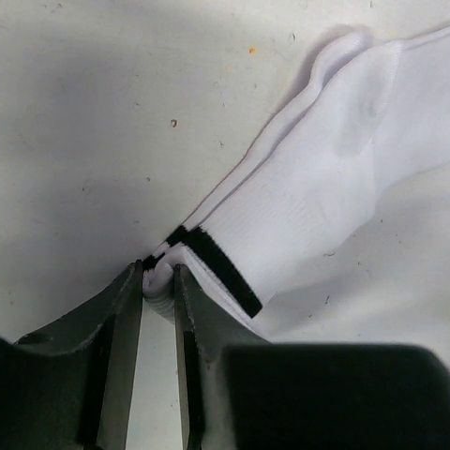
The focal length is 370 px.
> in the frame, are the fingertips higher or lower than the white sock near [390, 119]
lower
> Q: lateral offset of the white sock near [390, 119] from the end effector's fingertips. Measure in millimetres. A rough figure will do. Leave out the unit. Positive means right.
122
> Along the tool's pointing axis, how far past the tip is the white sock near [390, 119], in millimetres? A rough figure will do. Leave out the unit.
88
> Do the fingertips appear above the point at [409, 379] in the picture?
yes
